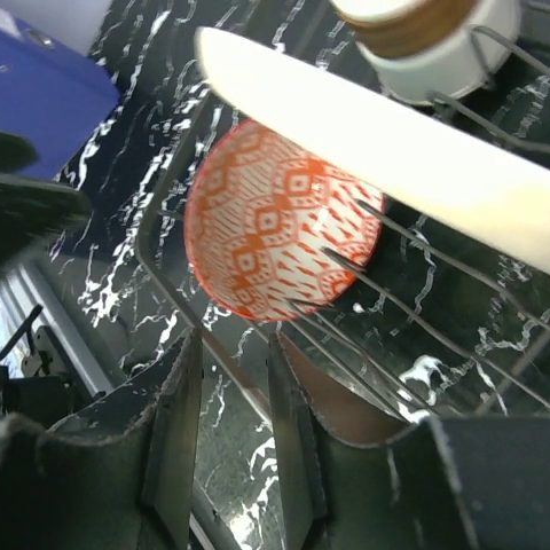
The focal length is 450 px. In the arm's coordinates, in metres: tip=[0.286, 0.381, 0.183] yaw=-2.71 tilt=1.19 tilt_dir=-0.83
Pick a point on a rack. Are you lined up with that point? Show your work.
Rack: pixel (504, 372)
Spot straight below the gripper: (400, 355)
Offset right in the image: about 0.055 m
Offset up in the image: about -0.011 m
Image right, in the arm's axes = (cos(yaw), sin(yaw)) = (cos(-2.71), sin(-2.71)) = (-0.908, -0.418)
Image up, in the arm's axes = (-sin(yaw), cos(yaw)) = (0.418, -0.908)
Move = offset right * image right + offset up * image up = 0.055 * (-0.908, -0.418) + (-0.011) * (0.418, -0.908) = (-0.055, -0.013) m
Goal = tip + move = (0.286, 0.381) + (-0.055, -0.013) = (0.231, 0.368) m
Distance to move = sqrt((-0.055)^2 + (-0.013)^2) = 0.057 m
Lined up (within 0.02 m)? 0.057 >= 0.02, so no
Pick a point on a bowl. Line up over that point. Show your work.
Bowl: pixel (268, 205)
Spot straight below the gripper: (400, 355)
Offset right in the image: about -0.054 m
Offset up in the image: about 0.093 m
Image right, in the arm's axes = (cos(yaw), sin(yaw)) = (cos(-2.71), sin(-2.71)) = (-0.908, -0.418)
Image up, in the arm's axes = (-sin(yaw), cos(yaw)) = (0.418, -0.908)
Move = offset right * image right + offset up * image up = -0.054 * (-0.908, -0.418) + 0.093 * (0.418, -0.908) = (0.088, -0.062) m
Goal = tip + move = (0.286, 0.381) + (0.088, -0.062) = (0.374, 0.319) m
Distance to move = sqrt(0.088^2 + (-0.062)^2) = 0.108 m
Lined up already (within 0.02 m)? 0.108 >= 0.02, so no
